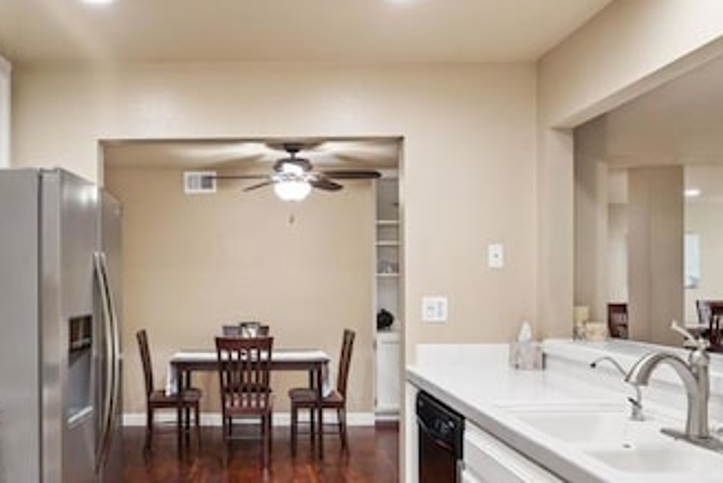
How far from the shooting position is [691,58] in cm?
239

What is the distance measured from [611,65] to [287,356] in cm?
337

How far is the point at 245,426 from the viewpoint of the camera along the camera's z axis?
576 cm

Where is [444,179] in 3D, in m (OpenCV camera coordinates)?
(0.37, -0.28, 3.30)

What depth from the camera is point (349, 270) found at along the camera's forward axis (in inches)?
243

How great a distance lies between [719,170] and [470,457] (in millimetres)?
5722

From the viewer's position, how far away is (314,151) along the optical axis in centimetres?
527

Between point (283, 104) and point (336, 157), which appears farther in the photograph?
point (336, 157)

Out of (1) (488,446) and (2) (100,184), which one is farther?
(2) (100,184)

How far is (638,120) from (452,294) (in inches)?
68.8

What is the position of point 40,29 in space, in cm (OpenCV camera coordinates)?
(-133, -88, 263)

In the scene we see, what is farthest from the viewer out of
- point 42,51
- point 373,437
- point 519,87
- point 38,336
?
point 373,437

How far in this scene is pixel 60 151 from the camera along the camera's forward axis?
118 inches

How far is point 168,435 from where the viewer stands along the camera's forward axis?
550cm

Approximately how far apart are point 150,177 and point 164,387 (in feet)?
6.29

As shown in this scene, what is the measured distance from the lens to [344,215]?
619cm

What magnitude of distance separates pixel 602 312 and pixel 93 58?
8.85 ft

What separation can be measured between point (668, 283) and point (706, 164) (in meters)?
1.08

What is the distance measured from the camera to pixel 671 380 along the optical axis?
238cm

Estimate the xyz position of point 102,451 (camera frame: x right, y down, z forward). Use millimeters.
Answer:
(-1014, 822, 2432)

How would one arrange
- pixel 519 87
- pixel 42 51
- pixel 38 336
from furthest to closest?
pixel 519 87 → pixel 42 51 → pixel 38 336

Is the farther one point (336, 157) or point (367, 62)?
point (336, 157)

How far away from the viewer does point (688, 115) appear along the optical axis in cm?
425
